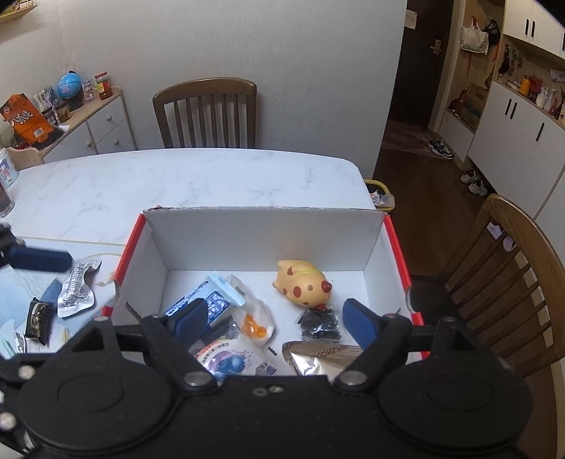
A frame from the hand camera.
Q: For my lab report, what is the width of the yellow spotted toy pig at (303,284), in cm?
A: 5.0 centimeters
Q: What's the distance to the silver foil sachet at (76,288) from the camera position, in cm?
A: 29.7 centimeters
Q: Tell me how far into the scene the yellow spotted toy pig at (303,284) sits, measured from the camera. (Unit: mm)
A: 269 millimeters
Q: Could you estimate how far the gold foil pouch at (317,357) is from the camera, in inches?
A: 8.9 inches
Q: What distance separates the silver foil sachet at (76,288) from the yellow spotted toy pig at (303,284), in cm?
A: 32.3 centimeters
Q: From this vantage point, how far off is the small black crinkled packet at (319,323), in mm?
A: 267 millimeters
